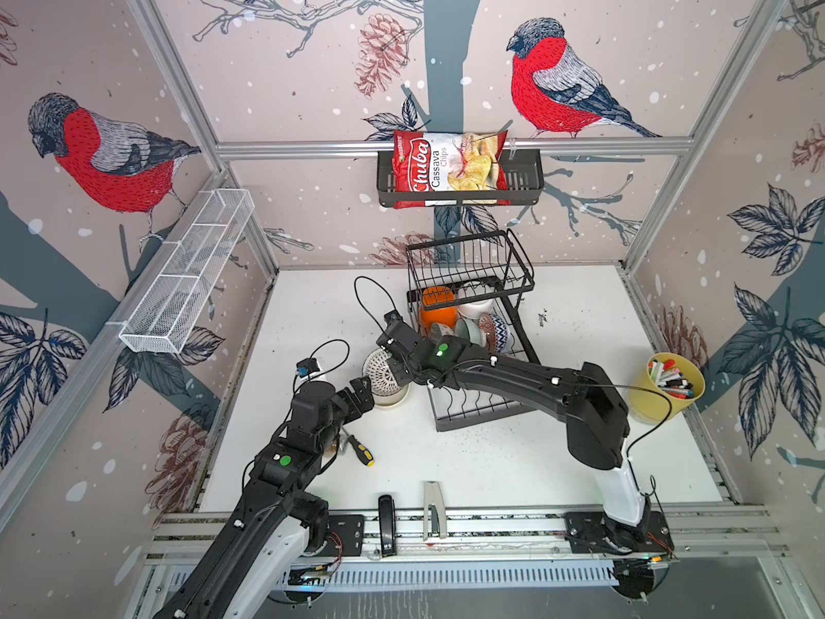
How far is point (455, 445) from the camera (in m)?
0.871
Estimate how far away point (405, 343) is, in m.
0.647
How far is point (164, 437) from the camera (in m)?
0.790
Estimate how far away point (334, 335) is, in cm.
106.6
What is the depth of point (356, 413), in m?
0.712
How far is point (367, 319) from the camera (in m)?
0.625
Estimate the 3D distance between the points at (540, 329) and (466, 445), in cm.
41.0
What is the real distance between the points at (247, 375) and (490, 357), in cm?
71.7
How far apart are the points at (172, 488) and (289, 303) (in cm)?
53.4
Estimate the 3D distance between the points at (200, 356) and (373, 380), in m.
0.431
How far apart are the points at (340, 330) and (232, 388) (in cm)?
32.2
